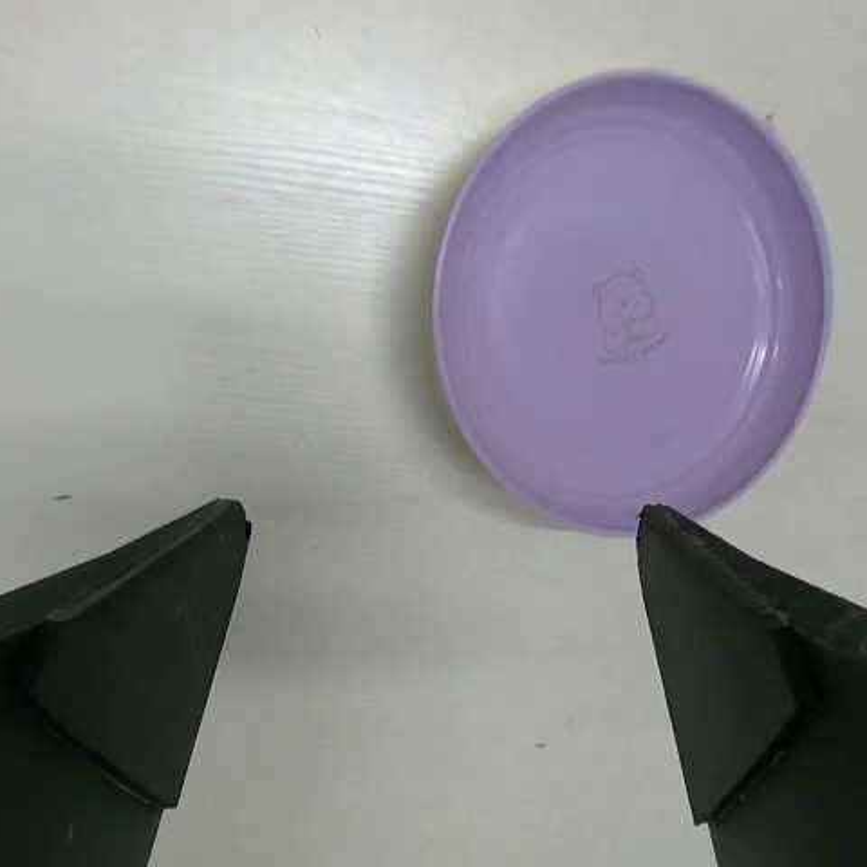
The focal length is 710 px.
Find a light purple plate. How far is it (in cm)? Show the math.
Position in the image: (631, 293)
Edge pixels: (632, 73), (632, 530)
Apparent size = 530 - 73 = 457 px
Physical size ~ 19.8 cm
Distance from the camera = focal length * physical size / apparent size = 710 * 19.8 / 457 = 30.8 cm
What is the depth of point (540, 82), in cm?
32.1
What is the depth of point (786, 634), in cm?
7.9
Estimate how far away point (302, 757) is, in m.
0.35
